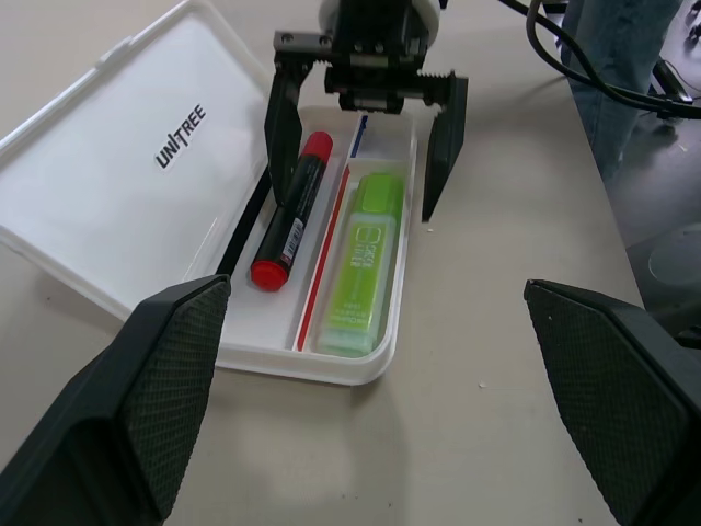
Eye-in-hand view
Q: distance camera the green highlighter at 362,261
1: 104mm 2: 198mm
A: 2
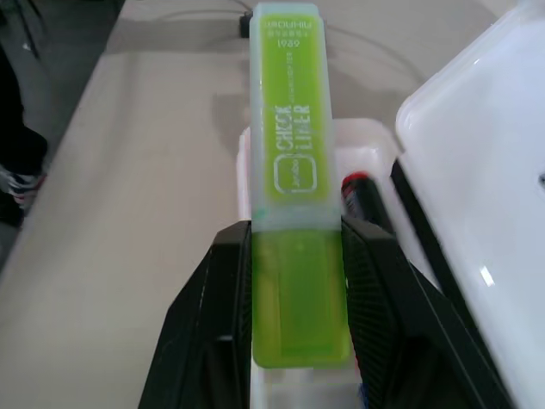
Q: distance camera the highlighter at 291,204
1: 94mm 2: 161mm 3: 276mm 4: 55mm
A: 1
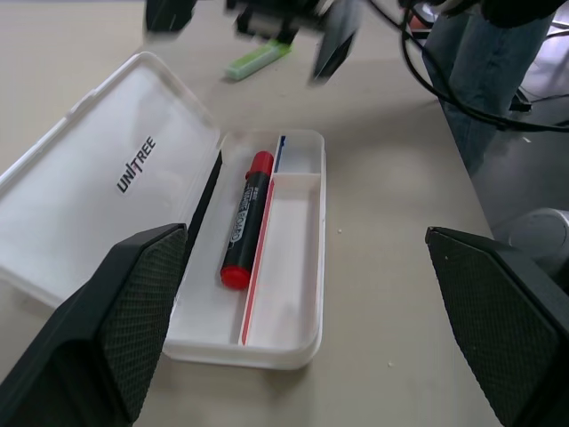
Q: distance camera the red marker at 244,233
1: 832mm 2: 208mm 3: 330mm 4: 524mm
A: 2
